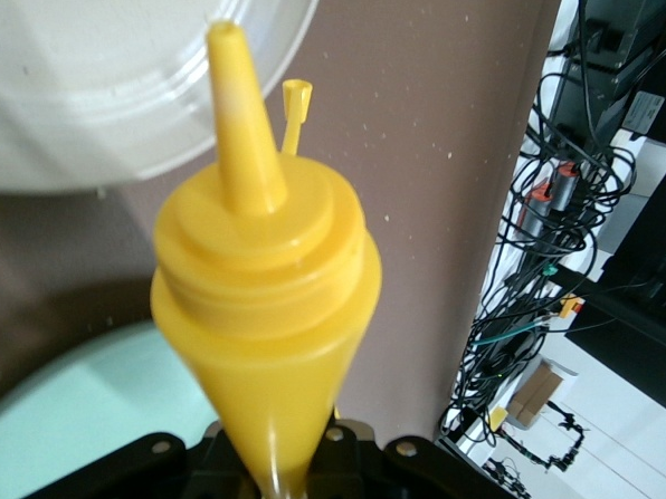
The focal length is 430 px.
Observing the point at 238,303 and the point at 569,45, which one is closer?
the point at 238,303

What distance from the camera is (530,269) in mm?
767

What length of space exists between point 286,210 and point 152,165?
12.2 centimetres

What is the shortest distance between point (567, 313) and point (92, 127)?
94.8 cm

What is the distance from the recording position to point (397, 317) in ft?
1.695

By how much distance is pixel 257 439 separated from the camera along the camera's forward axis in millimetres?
94

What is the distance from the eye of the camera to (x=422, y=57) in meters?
0.306

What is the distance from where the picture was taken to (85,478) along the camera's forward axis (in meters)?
0.098

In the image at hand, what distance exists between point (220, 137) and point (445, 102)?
31.9cm

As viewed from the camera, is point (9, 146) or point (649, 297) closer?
point (9, 146)

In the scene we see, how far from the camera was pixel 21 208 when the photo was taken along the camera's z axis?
175mm

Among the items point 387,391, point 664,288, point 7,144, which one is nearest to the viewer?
point 7,144

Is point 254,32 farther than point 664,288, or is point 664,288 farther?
point 664,288

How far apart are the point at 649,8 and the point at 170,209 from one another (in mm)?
539

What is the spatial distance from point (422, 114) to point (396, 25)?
0.085m

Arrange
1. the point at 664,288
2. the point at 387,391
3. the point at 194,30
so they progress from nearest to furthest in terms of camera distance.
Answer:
the point at 194,30 < the point at 387,391 < the point at 664,288

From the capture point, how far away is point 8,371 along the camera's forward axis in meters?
0.205

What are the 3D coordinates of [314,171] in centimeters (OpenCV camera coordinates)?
(-0.4, -1.6, 8.8)

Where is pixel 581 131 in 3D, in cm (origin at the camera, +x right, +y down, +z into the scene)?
(29.8, -14.2, 51.6)

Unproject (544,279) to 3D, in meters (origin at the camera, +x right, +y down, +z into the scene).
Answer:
(0.392, 0.056, 0.801)

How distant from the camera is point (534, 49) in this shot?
1.367 feet

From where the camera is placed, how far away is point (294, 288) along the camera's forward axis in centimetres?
7.8
